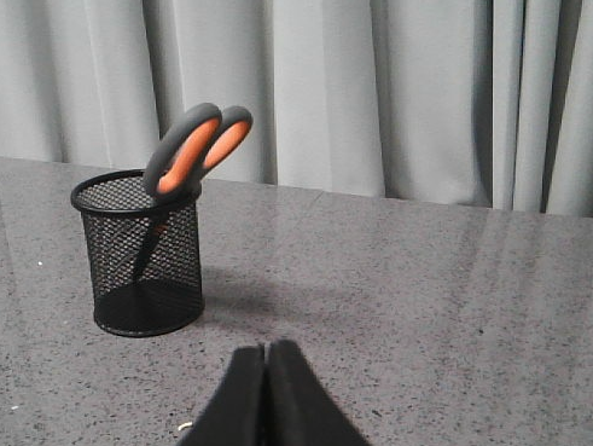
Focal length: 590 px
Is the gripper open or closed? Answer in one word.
Closed
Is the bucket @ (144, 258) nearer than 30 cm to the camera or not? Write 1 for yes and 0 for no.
0
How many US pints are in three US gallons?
There are 24 US pints in three US gallons.
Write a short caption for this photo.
Scissors in a black mesh cup
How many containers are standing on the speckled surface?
There is one container on the surface.
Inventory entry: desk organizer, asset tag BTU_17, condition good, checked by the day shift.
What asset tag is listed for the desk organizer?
BTU_17
